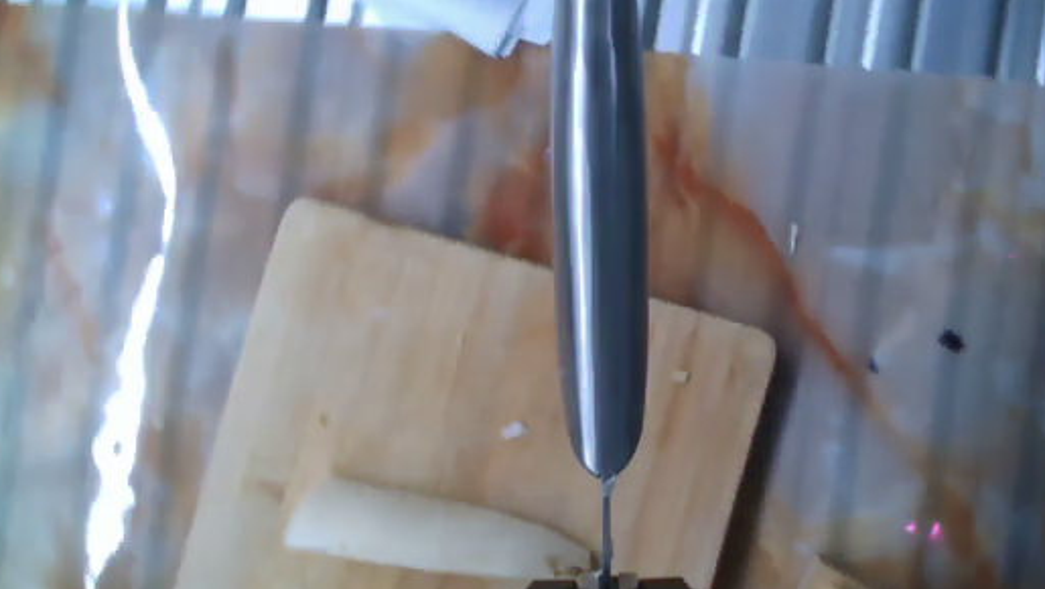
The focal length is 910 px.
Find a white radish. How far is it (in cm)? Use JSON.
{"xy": [368, 522], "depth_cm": 40.7}
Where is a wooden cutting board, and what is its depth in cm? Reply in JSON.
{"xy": [400, 344], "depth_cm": 41.9}
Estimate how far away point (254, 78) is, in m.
0.443
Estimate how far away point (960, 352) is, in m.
0.424
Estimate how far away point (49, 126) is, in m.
0.446
